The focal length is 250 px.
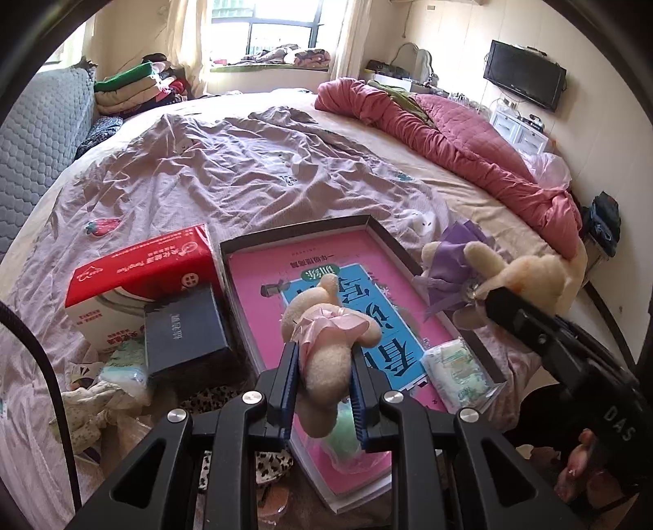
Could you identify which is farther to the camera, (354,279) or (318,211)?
(318,211)

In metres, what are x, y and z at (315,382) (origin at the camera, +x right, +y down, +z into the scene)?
(-0.003, 0.038, 0.093)

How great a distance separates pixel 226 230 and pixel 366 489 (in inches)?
14.13

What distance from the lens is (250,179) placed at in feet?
1.479

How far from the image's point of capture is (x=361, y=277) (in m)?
0.313

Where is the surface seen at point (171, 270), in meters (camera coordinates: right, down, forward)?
(-0.136, -0.013, 0.193)

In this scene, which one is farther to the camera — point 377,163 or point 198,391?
point 377,163

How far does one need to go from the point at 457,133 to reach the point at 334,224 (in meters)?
0.724

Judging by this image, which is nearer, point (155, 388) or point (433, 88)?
point (155, 388)

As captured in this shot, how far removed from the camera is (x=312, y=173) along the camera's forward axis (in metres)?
0.460

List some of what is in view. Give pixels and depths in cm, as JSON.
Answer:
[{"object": "pink ribbon", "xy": [326, 324], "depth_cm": 10.7}, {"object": "red quilt", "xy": [449, 135], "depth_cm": 69.2}, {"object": "shallow dark tray", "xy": [391, 239], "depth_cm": 33.4}, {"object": "dark blue box", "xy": [183, 330], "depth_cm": 17.7}, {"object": "red tissue pack", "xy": [138, 268], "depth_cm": 18.5}, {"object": "wipes packet", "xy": [461, 371], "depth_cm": 21.7}]

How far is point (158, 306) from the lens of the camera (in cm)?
19.0

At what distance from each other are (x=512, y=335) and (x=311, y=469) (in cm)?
16.8

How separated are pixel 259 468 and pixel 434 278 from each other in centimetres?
17.6

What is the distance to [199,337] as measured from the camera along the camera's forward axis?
175 millimetres

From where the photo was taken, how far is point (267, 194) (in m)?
0.412

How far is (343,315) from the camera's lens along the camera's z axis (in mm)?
115

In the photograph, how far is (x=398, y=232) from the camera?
382mm
